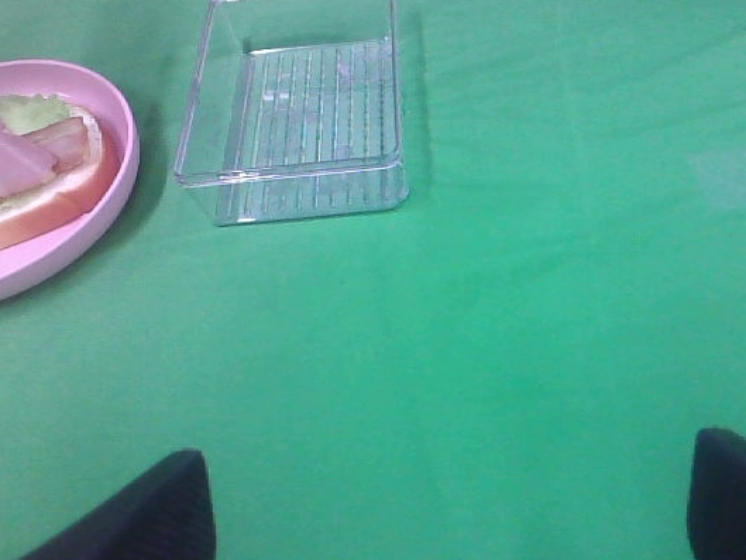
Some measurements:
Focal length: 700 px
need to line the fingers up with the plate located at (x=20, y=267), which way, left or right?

left

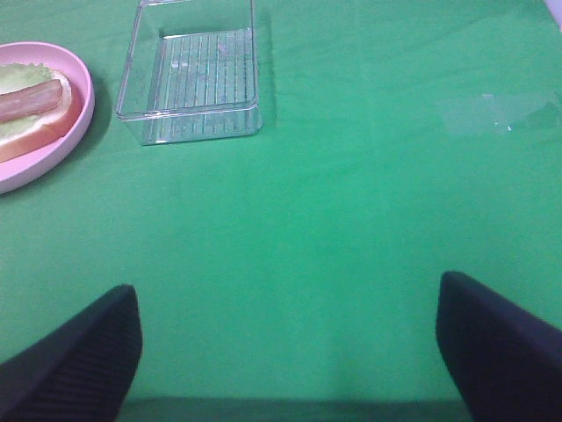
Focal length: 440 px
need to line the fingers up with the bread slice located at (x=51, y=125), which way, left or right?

left

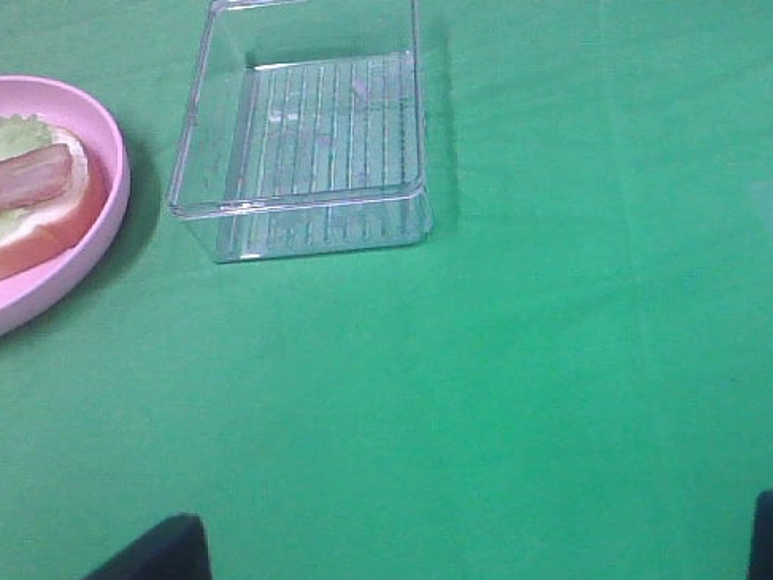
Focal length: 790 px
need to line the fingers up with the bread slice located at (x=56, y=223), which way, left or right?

left

